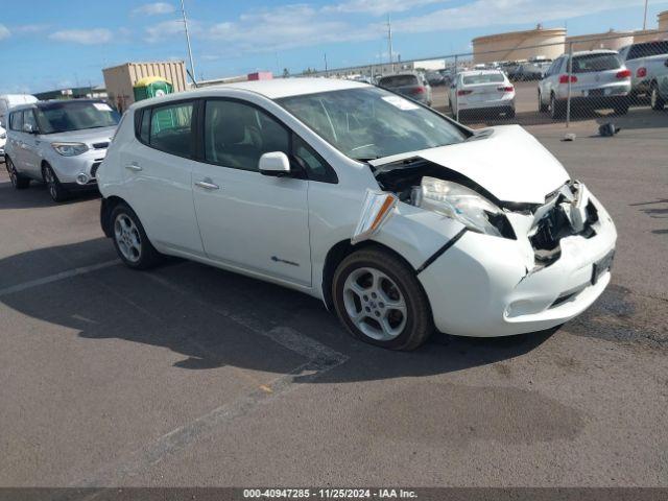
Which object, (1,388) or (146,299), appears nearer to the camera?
(1,388)

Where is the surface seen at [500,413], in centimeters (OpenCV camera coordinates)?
(88, 87, 310)

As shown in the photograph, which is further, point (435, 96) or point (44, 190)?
point (435, 96)

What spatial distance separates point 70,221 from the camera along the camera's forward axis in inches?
349

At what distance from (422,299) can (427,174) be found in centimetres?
86

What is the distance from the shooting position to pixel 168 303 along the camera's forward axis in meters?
5.06

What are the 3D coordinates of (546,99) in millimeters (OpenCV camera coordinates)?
(6417, -4557, 17641)

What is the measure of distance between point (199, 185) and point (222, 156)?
0.30 meters

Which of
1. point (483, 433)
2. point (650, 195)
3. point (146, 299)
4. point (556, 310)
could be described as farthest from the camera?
point (650, 195)

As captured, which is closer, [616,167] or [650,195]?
[650,195]

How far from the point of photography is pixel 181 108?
5.07 metres

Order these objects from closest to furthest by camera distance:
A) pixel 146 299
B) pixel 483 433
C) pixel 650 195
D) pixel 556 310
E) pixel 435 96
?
pixel 483 433 < pixel 556 310 < pixel 146 299 < pixel 650 195 < pixel 435 96

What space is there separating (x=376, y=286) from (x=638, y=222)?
12.7ft

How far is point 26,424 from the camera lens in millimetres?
3393

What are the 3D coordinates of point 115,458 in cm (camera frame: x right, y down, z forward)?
(-112, 107, 299)

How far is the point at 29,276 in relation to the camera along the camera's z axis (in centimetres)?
617

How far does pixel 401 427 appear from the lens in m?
3.06

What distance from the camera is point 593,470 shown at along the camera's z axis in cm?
263

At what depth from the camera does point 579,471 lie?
263 cm

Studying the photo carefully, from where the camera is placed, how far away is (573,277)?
3.47m

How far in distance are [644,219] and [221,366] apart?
489 cm

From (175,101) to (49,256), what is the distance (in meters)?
3.00

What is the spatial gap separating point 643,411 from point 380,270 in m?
1.62
